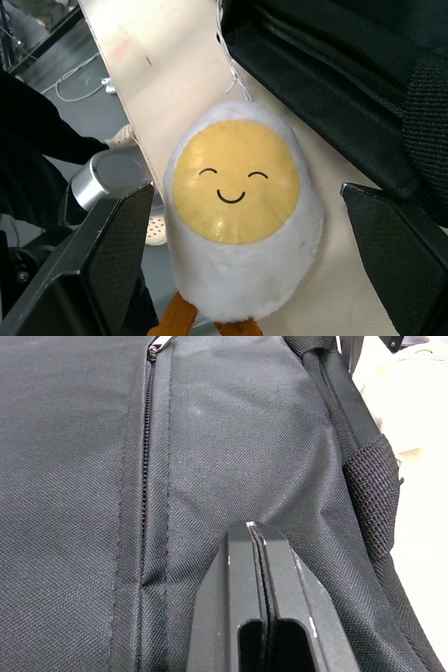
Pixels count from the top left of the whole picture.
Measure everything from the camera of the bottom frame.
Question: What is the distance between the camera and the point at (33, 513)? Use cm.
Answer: 10.1 centimetres

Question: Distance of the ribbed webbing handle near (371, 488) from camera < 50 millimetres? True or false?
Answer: False

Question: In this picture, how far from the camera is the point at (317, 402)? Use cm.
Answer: 14.5 centimetres

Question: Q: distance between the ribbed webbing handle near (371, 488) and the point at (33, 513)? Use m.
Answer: 0.123 metres

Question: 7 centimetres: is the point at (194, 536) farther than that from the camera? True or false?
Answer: True

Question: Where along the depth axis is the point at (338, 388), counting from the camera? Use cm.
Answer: 15.2 centimetres

